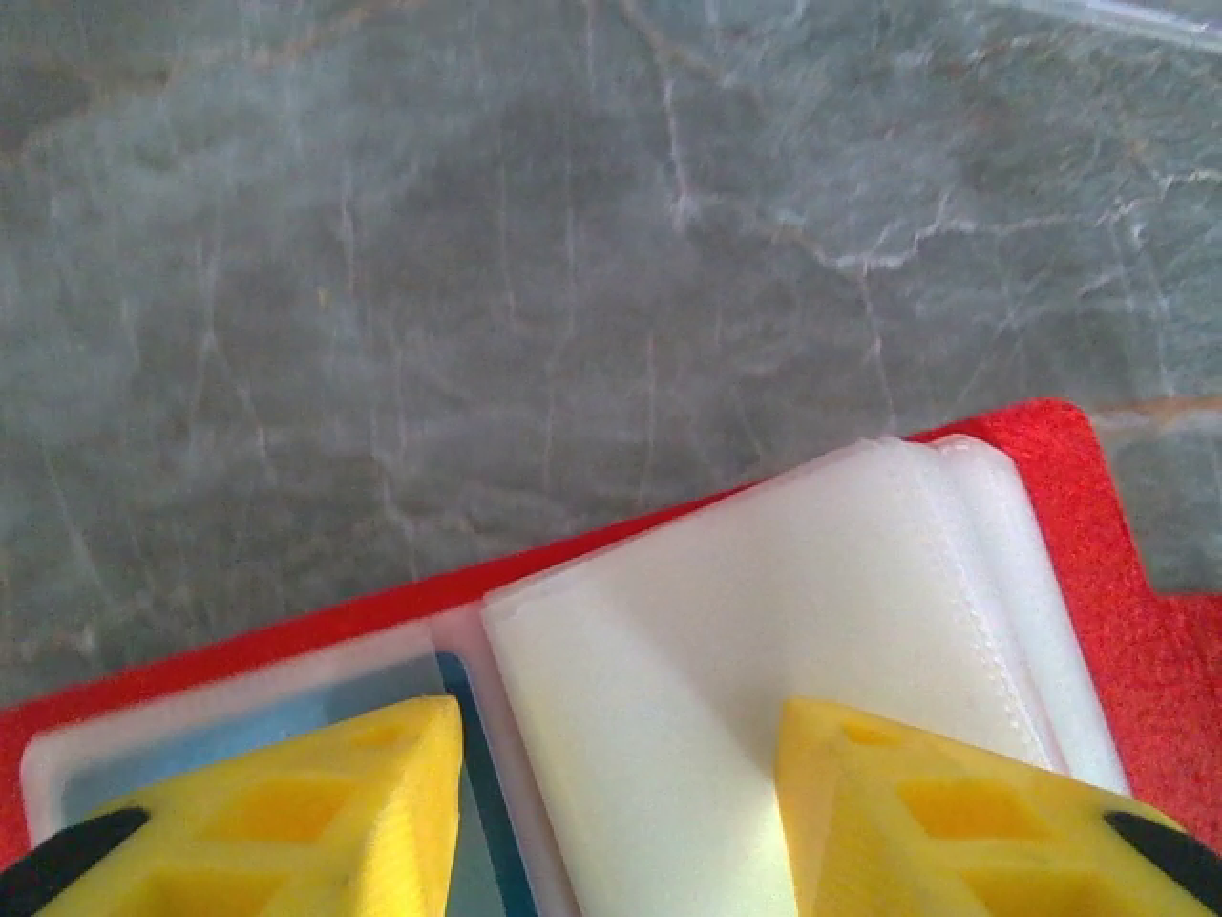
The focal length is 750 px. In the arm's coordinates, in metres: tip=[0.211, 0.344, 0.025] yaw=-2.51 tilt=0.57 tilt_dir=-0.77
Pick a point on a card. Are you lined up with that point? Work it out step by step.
Card: at (216, 736)
Going straight down, the gripper lands at: (621, 733)
Gap right in the image: about -0.057 m
Gap up in the image: about -0.003 m
Image right, in the arm's axes = (cos(yaw), sin(yaw)) = (cos(-2.51), sin(-2.51)) = (-0.807, -0.590)
Image up, in the arm's axes = (-sin(yaw), cos(yaw)) = (0.590, -0.807)
Move = gap right * image right + gap up * image up = -0.057 * (-0.807, -0.590) + (-0.003) * (0.590, -0.807) = (0.044, 0.036) m
Goal = tip + move = (0.211, 0.344) + (0.044, 0.036) = (0.255, 0.380) m
Distance to move = sqrt(0.044^2 + 0.036^2) = 0.057 m
Lined up (within 0.02 m)? 0.057 >= 0.02, so no
